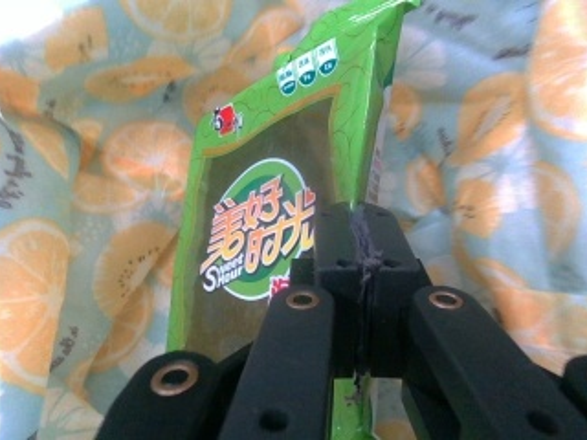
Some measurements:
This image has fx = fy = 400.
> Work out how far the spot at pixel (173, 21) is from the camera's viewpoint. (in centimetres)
15.9 cm
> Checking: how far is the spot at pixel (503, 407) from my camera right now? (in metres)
0.047 m
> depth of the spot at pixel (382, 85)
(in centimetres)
10.3 cm
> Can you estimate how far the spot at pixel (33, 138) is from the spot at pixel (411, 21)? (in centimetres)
14.3 cm
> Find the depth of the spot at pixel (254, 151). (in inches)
6.2 in
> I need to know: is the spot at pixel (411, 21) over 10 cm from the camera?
yes
